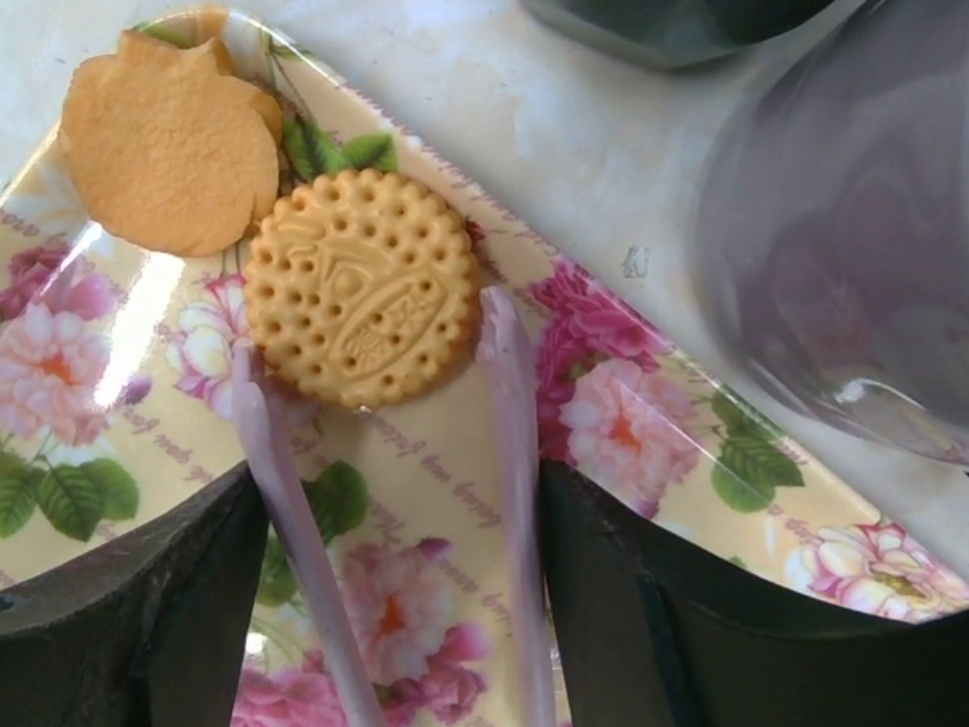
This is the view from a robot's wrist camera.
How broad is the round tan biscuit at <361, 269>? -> It's about 4.8 centimeters across.
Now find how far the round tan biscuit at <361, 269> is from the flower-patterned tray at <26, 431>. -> Close to 8.4 centimeters.
